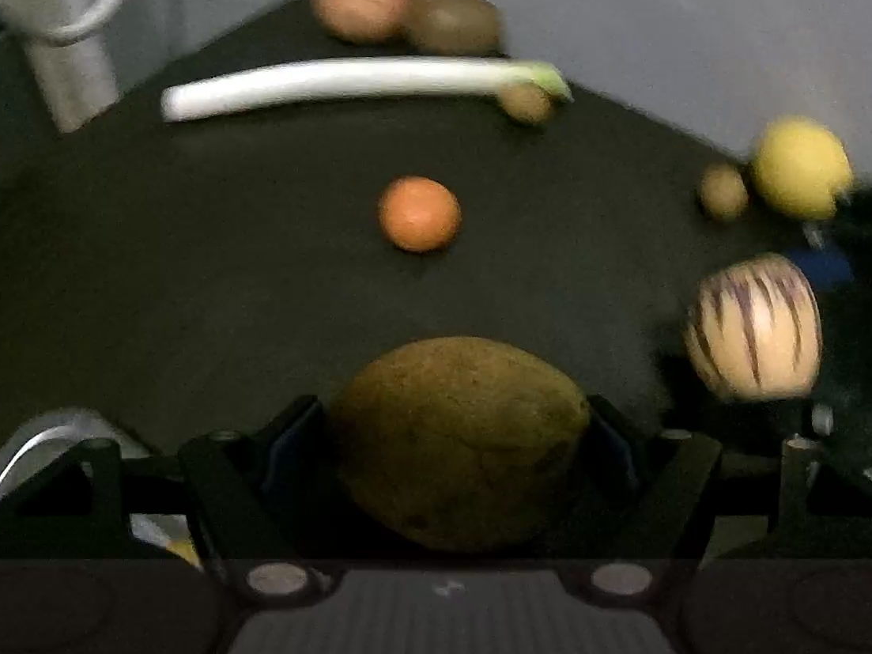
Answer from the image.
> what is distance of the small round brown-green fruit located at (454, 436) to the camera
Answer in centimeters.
12.8 centimeters.
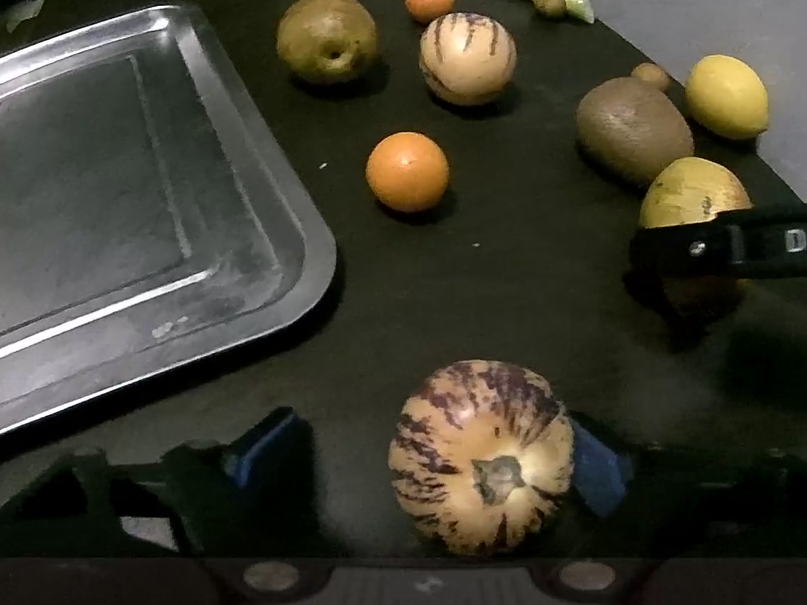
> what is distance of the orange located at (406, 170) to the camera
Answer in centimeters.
21.4 centimeters.
